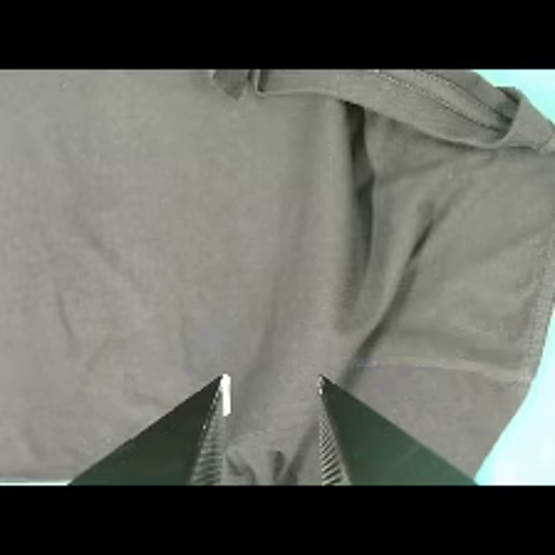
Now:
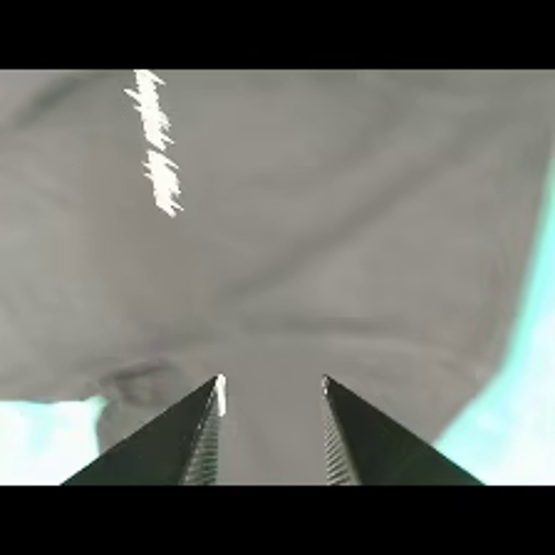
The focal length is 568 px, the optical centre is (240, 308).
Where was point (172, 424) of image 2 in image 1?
on the gripper
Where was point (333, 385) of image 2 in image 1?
on the gripper
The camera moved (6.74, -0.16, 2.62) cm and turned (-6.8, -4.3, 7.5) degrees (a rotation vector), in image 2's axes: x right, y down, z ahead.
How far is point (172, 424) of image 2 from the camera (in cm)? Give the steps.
In image 1: it moves with the camera, so can't triangulate
Estimated depth ≈ 13.1 cm
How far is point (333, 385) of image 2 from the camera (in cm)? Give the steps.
In image 1: it moves with the camera, so can't triangulate
Estimated depth ≈ 16.0 cm
